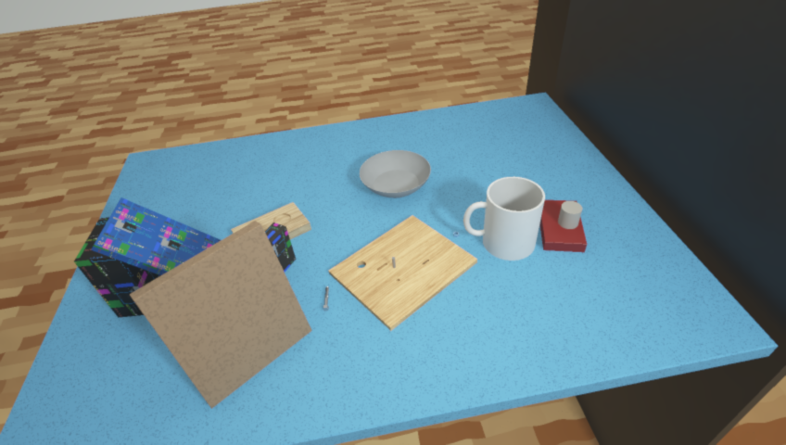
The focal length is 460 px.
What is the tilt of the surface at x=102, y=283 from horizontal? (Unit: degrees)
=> 90°.
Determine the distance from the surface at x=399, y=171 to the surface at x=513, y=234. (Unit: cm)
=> 32.6 centimetres.
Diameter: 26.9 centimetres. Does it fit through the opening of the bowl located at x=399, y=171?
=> Nope.
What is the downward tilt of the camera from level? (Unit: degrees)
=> 43°.
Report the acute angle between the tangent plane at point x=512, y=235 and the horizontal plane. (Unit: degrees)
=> 90°.
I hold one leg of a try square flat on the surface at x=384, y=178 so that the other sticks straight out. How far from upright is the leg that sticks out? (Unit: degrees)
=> 1°.
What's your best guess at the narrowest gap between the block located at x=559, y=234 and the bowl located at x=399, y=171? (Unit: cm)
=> 21.4 centimetres.
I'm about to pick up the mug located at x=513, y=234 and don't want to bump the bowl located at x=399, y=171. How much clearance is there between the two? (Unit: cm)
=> 14.1 centimetres.
